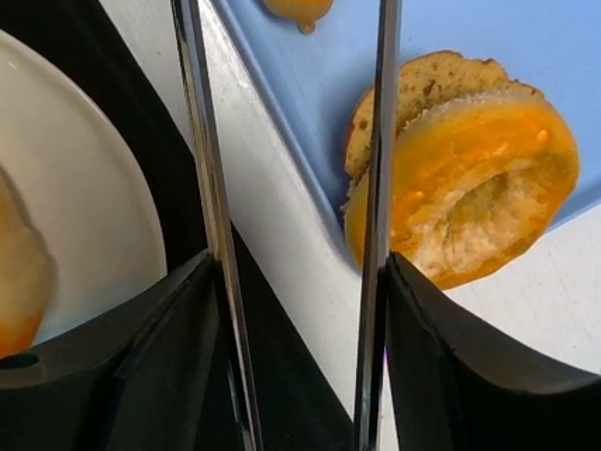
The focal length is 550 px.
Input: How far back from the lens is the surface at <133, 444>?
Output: 0.083 m
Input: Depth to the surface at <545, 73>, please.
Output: 0.244 m
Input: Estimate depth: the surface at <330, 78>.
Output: 0.232 m
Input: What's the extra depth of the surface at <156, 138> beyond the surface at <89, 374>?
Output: 0.150 m
